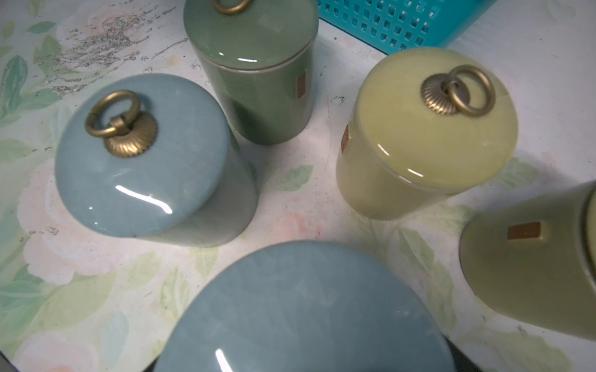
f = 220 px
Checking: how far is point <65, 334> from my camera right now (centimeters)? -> Roughly 15.4 cm.
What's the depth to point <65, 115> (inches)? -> Roughly 8.1 in.
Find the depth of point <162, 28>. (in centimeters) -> Roughly 23.9 cm.
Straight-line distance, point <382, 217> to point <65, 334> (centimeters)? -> Roughly 24.6 cm.
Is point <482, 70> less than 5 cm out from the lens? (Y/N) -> N.
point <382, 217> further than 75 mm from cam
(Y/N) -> Y.
